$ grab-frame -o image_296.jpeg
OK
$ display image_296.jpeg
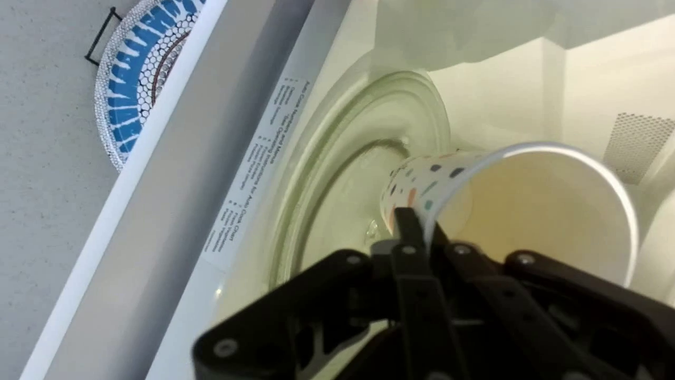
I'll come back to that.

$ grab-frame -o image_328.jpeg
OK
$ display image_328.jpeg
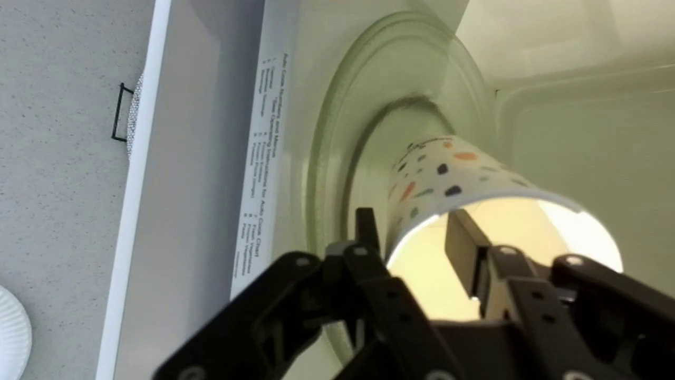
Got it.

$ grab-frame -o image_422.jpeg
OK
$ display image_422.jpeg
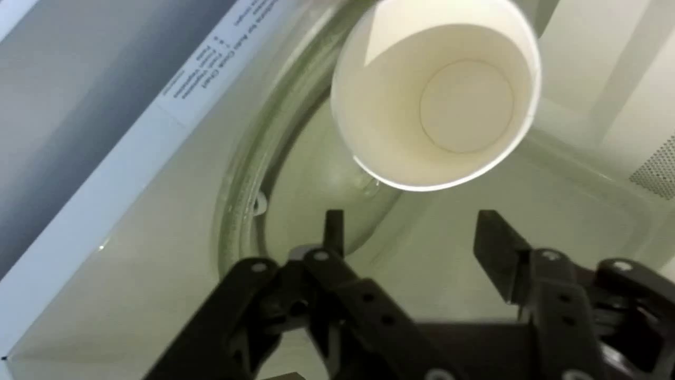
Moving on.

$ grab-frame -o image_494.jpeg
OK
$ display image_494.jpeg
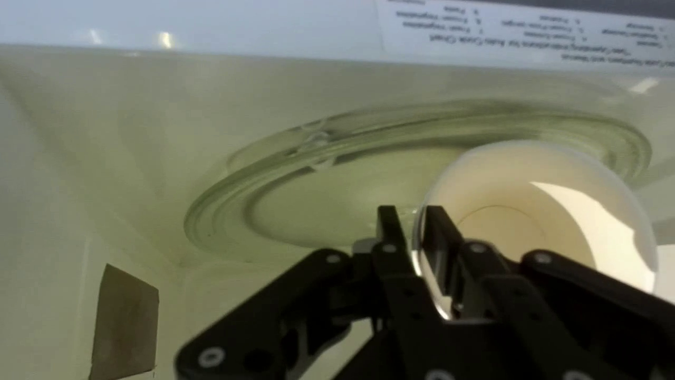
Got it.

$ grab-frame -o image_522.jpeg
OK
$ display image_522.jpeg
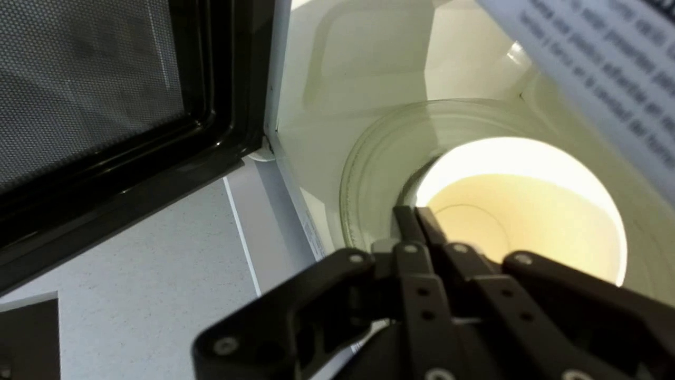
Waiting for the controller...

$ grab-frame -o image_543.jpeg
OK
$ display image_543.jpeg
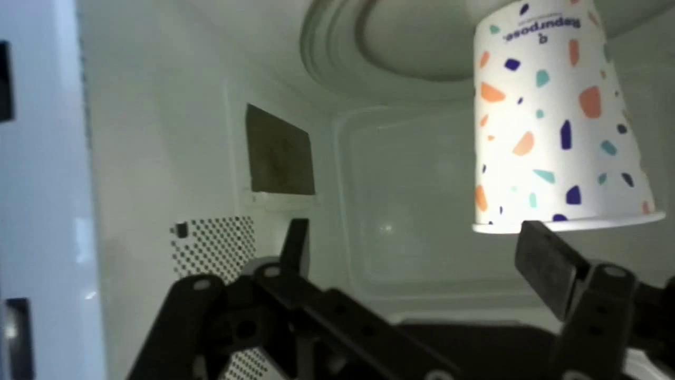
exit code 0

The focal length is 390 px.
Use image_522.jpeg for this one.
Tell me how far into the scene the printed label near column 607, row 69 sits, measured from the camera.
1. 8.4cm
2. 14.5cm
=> 1.
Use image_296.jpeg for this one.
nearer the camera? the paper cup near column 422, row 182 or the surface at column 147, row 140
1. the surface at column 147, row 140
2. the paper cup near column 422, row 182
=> 2.
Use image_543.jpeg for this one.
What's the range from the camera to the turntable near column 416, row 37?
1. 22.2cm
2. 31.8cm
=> 1.
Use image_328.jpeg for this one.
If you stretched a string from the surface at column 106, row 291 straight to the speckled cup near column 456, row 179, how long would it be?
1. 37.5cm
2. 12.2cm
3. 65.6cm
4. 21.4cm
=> 3.
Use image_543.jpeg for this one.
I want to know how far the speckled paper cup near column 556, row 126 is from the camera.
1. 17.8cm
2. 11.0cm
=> 1.
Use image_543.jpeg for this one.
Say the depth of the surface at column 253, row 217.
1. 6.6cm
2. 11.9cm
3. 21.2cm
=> 3.
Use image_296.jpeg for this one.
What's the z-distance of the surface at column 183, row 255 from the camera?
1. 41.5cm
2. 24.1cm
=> 2.
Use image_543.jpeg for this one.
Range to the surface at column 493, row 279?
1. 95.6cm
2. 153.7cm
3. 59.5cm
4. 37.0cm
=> 4.
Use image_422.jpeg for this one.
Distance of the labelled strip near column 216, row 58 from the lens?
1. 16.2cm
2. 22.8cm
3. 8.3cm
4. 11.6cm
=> 1.
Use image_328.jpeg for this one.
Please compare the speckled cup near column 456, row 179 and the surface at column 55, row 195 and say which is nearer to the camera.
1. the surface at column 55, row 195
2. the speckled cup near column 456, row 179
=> 2.
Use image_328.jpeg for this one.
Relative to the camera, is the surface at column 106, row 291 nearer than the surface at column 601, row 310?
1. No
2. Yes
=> 1.
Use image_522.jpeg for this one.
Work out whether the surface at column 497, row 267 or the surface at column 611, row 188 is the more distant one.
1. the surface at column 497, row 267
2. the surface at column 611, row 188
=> 2.
